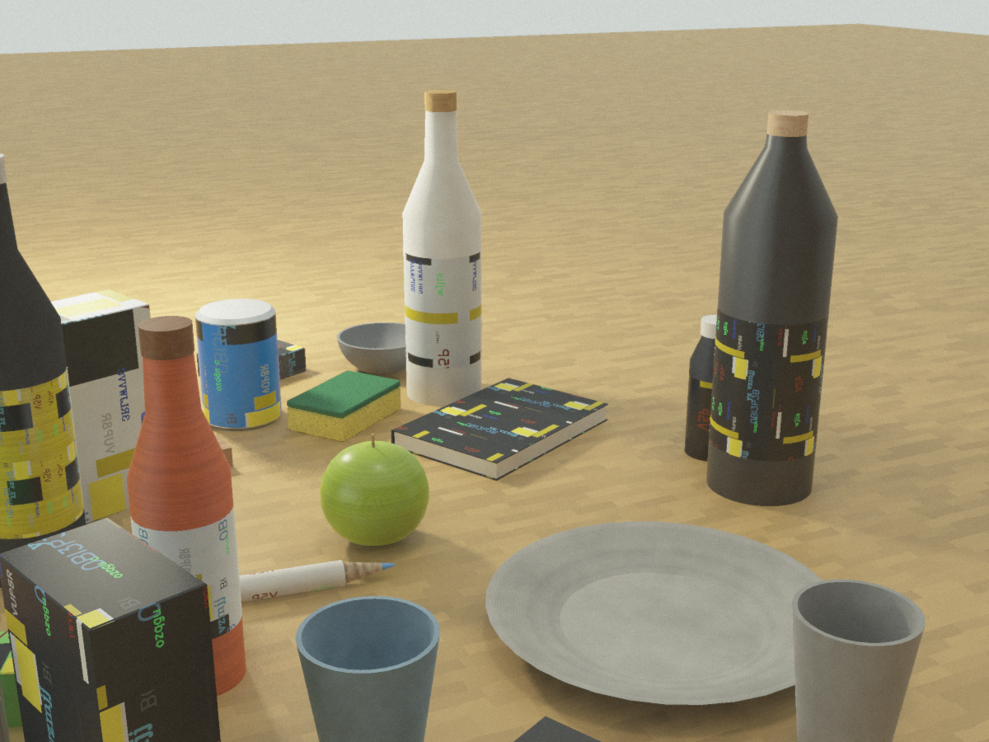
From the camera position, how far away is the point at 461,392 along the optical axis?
3.976 ft

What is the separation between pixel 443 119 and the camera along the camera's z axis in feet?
3.745

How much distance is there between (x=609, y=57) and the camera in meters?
4.708

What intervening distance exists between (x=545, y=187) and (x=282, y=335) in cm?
95.4

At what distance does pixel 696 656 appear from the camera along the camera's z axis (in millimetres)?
784

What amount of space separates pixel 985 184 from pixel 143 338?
1.993 metres

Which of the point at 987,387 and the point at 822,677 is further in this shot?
the point at 987,387

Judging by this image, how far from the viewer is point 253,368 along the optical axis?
1131 millimetres

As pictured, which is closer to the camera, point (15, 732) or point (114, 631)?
point (114, 631)

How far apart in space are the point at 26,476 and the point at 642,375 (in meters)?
0.662

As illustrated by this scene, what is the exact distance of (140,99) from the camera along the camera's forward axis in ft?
11.423

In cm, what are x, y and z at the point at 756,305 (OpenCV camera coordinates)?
(20.3, -5.1, 94.9)

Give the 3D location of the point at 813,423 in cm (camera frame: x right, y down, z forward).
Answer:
(25.9, 4.2, 99.3)

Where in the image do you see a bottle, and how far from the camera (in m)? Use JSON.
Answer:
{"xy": [442, 267], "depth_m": 1.164}

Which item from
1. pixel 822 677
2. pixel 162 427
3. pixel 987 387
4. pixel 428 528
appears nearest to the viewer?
pixel 822 677

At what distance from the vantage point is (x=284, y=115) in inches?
124.65

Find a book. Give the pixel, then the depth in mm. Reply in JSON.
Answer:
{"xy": [500, 427], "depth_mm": 1115}

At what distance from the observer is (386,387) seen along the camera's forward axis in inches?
46.34

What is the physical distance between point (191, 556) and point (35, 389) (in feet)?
0.671
